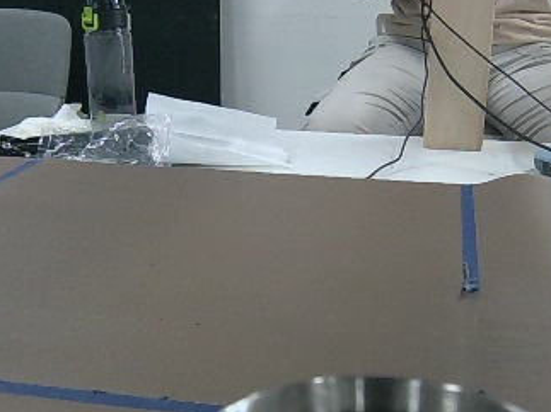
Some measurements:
Tell me whether pixel (241, 257) is closer to the camera than pixel (469, 85). Return a boolean. True
Quick one: depth of pixel (156, 183)? About 69.0 cm from the camera.
distance from camera to pixel (190, 201)? Its depth is about 64.1 cm.
Can you estimate how far pixel (372, 85) is from pixel (493, 162)? I get 39.0 cm.
